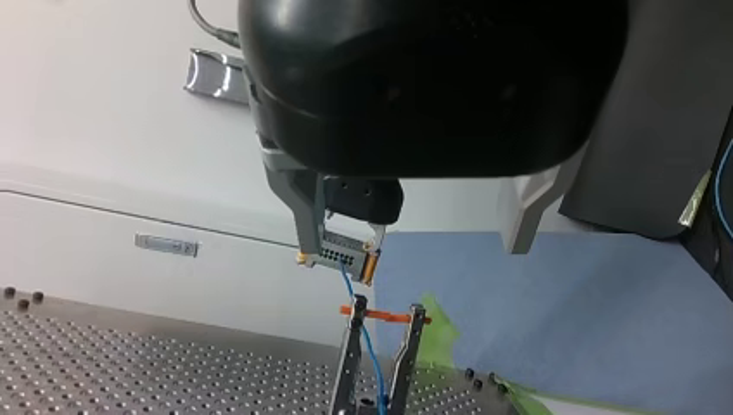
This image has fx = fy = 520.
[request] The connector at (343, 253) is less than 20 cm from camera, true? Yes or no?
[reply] No
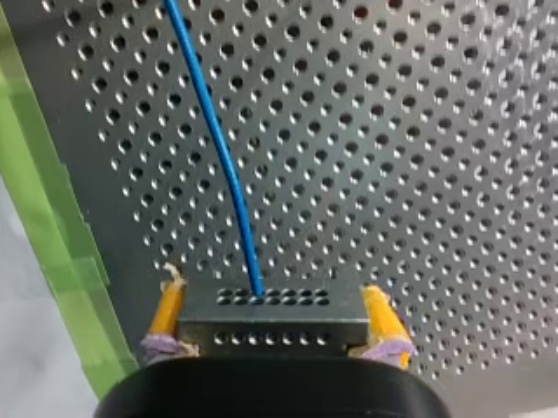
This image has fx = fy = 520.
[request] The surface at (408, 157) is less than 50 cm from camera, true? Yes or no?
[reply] Yes
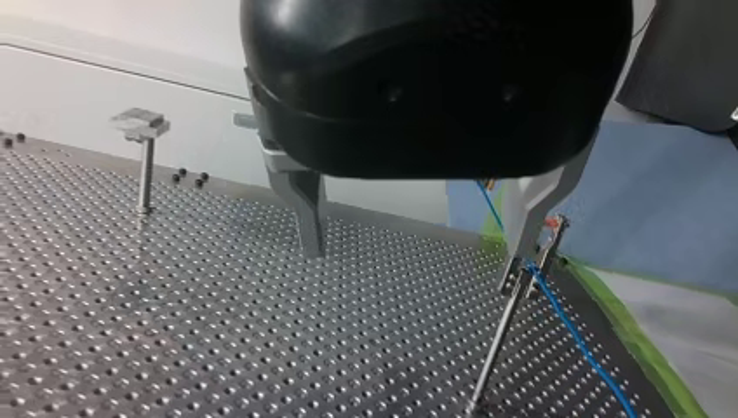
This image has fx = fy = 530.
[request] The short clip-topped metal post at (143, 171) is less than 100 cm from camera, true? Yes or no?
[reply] Yes
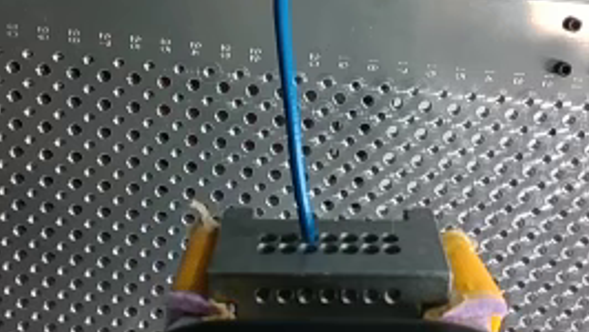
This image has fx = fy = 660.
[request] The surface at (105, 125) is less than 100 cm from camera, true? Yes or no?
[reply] Yes
